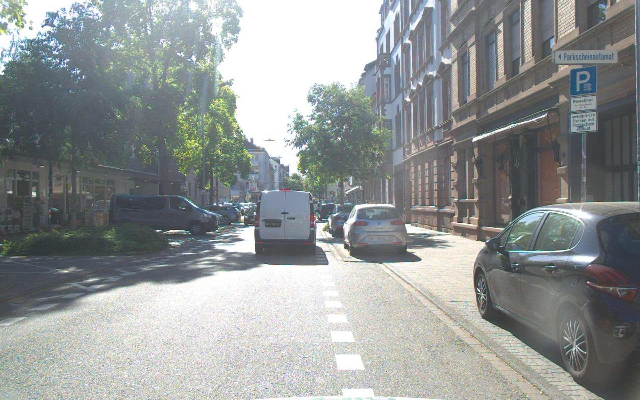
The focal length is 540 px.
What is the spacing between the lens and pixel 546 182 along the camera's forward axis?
16.2 metres

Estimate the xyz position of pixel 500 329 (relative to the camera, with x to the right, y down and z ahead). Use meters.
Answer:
(2.14, 1.55, 6.56)

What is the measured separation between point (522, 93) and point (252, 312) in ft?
41.1

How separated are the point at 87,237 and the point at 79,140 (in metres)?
3.28

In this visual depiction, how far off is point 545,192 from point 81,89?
15057 millimetres

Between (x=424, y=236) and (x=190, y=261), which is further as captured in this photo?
(x=424, y=236)

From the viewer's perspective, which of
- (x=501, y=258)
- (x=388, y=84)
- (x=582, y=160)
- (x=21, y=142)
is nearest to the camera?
(x=501, y=258)

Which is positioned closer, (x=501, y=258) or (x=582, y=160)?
(x=501, y=258)

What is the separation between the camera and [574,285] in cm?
474

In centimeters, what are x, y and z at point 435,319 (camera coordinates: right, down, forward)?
(148, 156, 722)

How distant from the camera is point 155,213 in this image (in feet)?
88.9

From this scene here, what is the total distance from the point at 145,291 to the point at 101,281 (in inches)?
73.4

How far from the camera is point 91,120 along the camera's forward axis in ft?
57.1

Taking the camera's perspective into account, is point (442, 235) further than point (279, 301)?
Yes

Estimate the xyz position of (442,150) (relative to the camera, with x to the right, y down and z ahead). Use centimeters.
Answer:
(580, -217, 2660)

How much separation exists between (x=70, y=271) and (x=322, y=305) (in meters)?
7.65

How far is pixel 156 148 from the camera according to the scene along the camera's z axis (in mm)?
29391

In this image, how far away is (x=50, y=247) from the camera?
1652 centimetres

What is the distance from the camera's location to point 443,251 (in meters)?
16.5

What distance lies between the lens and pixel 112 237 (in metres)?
17.9

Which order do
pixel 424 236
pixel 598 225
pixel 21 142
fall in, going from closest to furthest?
pixel 598 225 → pixel 21 142 → pixel 424 236

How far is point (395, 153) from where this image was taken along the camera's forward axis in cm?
4067

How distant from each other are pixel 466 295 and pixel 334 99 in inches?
850
